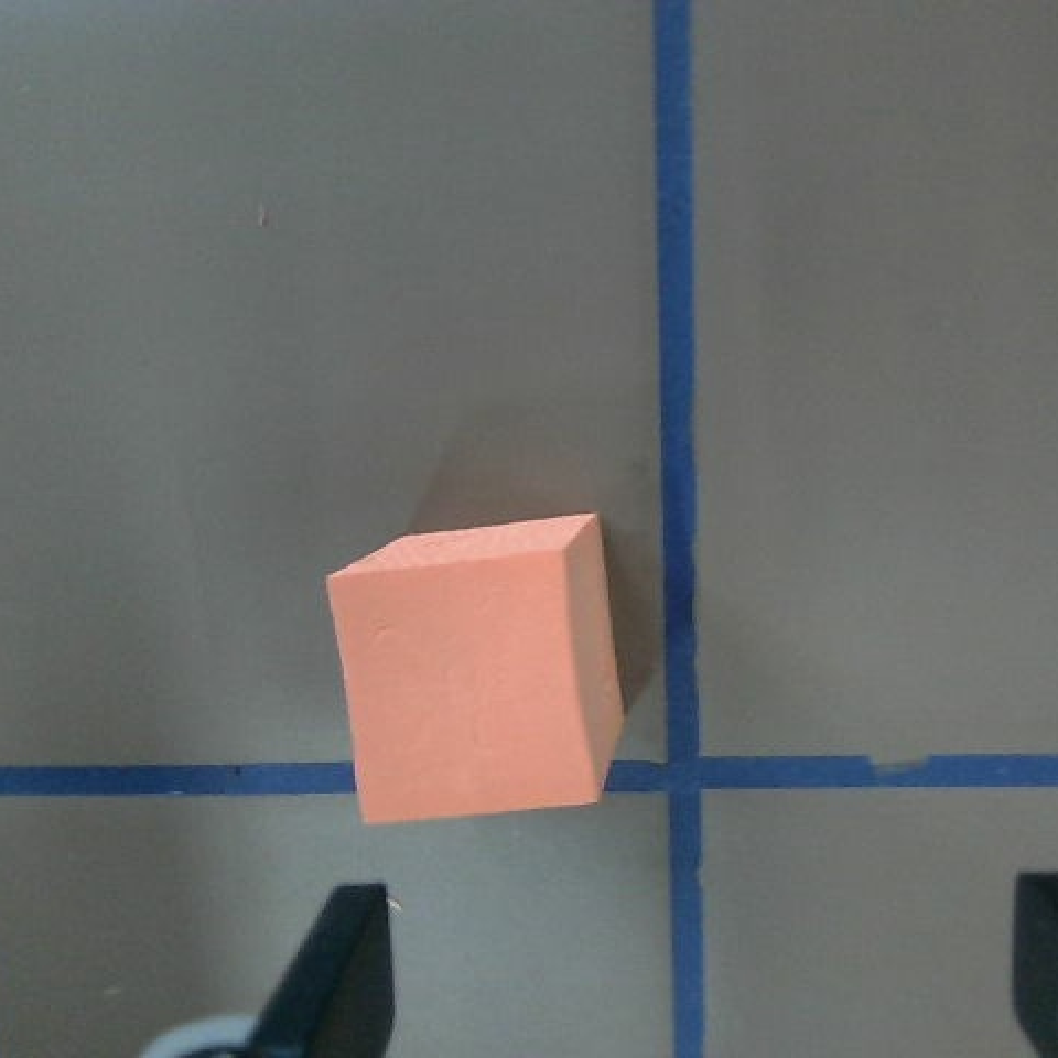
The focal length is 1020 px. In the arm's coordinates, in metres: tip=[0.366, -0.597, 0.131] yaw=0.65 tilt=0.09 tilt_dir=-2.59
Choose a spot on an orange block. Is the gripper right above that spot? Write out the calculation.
Orange block: at (474, 640)
Where the gripper would land: (706, 685)
Offset right in the image ≈ -0.052 m
Offset up in the image ≈ 0.027 m
Image right, in the arm's axes = (cos(yaw), sin(yaw)) = (cos(0.65), sin(0.65)) = (0.796, 0.605)
Image up, in the arm's axes = (-sin(yaw), cos(yaw)) = (-0.605, 0.796)
Move = offset right × image right + offset up × image up = -0.052 × (0.796, 0.605) + 0.027 × (-0.605, 0.796) = (-0.058, -0.010) m
Goal = tip + move = (0.366, -0.597) + (-0.058, -0.010) = (0.308, -0.607) m
Distance to move = √((-0.058)² + (-0.010)²) = 0.059 m
Lined up (within 0.02 m)? 0.059 ≥ 0.02, so no
